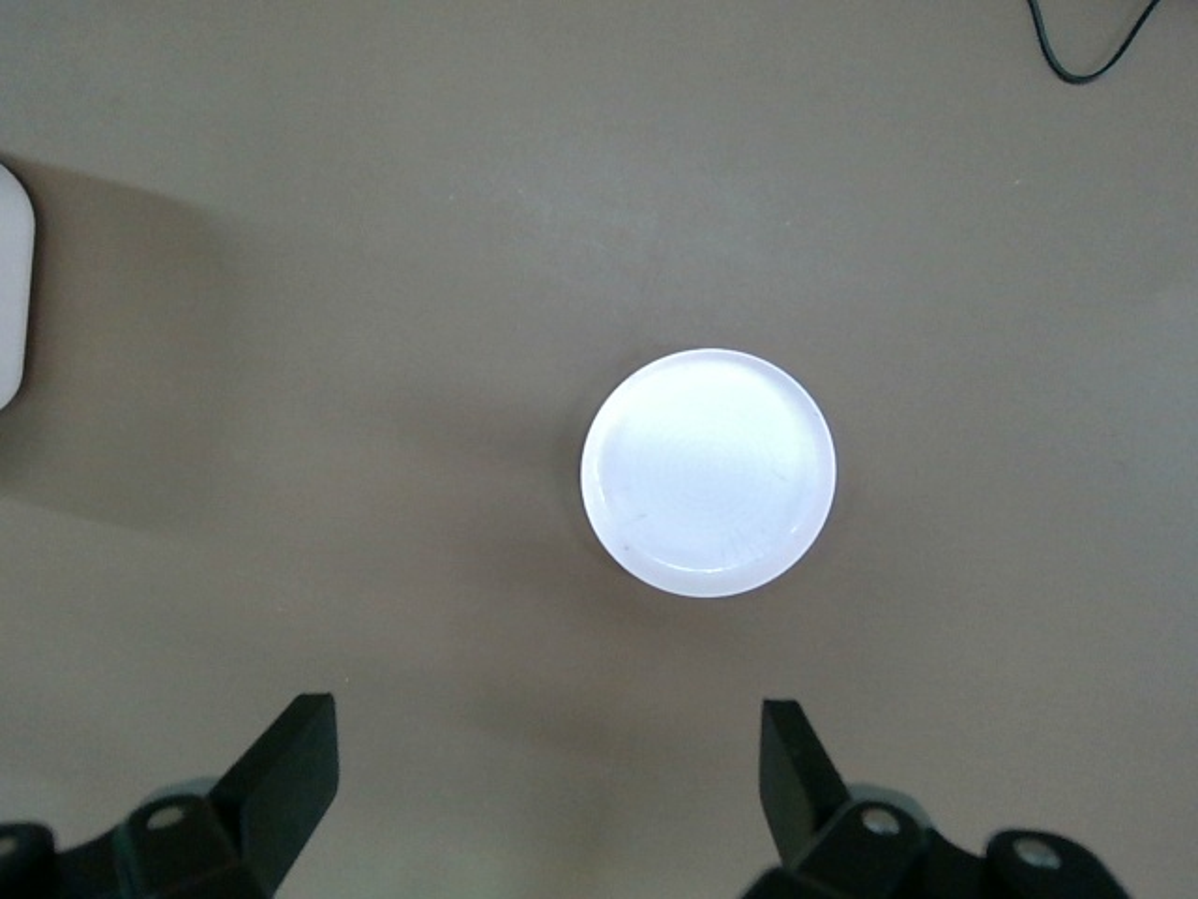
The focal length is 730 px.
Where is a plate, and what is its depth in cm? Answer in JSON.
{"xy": [708, 454], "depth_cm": 53.7}
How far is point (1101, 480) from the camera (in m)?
0.532
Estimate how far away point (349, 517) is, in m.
0.562
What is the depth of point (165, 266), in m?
0.533
